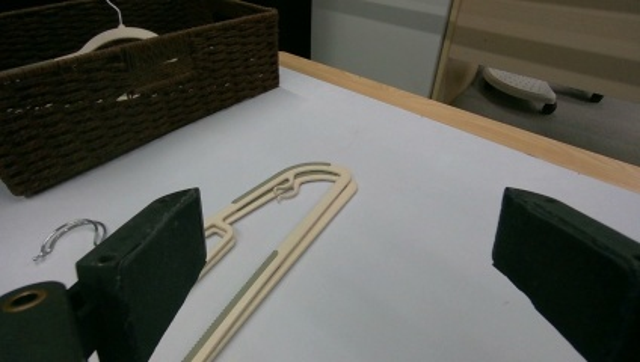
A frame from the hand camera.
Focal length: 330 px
Quick check: how far is the spot at pixel <269, 276> from the spot at pixel <590, 61> in cm? Roughly is fine. Number only.
Answer:
139
How far apart, point to point, are the spot at pixel <497, 44> and the spot at pixel <126, 109> in cm? Roughly is fine. Number only.
Answer:
138
How far is the spot at pixel <512, 23> located from the spot at pixel <393, 306> in cm? Roughly is fine. Number only.
Answer:
136
the depth at the spot at pixel <590, 61> in cm? Roughly is fine. Number only.
Answer:
113
How far is the spot at pixel <269, 276> from where the picture was taken in cm? Roughly is fine. Number only.
Answer:
27
Of the spot at pixel <393, 306> and the spot at pixel <126, 109>, which has the smaller depth?
Answer:
spot at pixel <393, 306>
How far does the camera sit from the spot at pixel <512, 23> in cm? Roughly is fine. Number only.
Answer:
122
Which is farther away in this picture, the spot at pixel <497, 44> or the spot at pixel <619, 251>?
Answer:
spot at pixel <497, 44>
